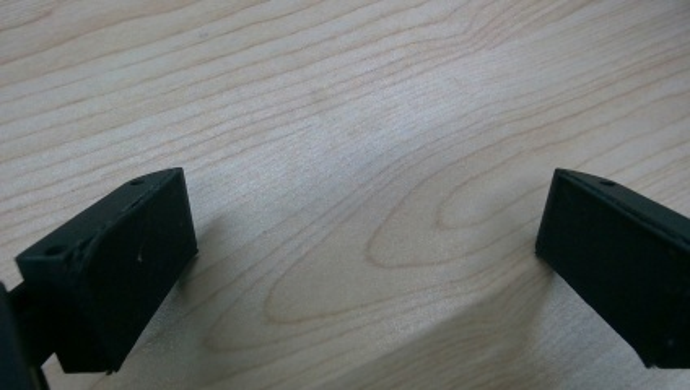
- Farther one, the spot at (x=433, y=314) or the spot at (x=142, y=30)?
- The spot at (x=142, y=30), it's more distant.
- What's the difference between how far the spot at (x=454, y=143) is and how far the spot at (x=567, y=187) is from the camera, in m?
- That's about 0.037 m.
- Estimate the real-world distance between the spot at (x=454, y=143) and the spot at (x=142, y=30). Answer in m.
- About 0.114 m apart.
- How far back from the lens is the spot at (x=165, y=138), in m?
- 0.108 m from the camera.
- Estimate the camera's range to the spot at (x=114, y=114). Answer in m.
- Somewhere near 0.110 m.
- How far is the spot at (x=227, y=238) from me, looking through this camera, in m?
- That's 0.098 m.
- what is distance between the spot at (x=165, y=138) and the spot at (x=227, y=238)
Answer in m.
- Roughly 0.038 m in a straight line.
